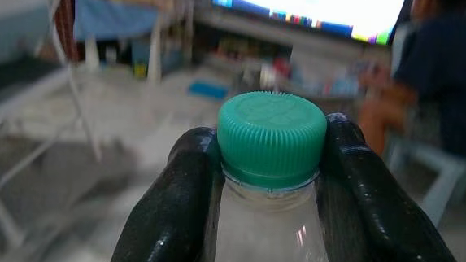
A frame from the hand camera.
(1) From where this photo was taken, how far away is the green ribbed cap? Tell me briefly.
Solution: Close to 80 millimeters.
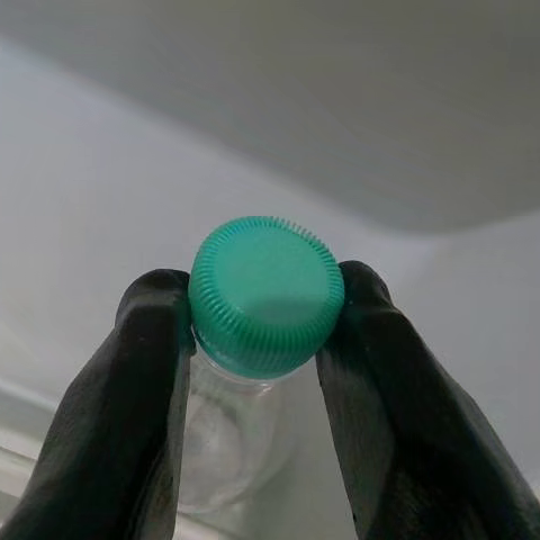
(2) From where this photo was taken, how far away is the green cap? Tell me briefly.
Solution: Close to 83 millimeters.
